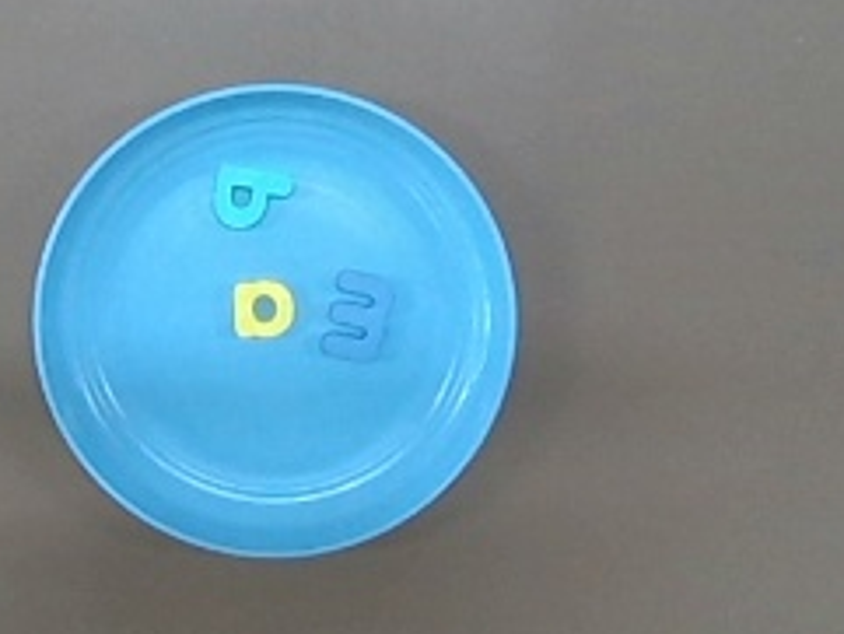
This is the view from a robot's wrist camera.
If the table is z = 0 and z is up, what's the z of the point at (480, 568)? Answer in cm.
0.0 cm

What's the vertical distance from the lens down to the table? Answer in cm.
57.0 cm

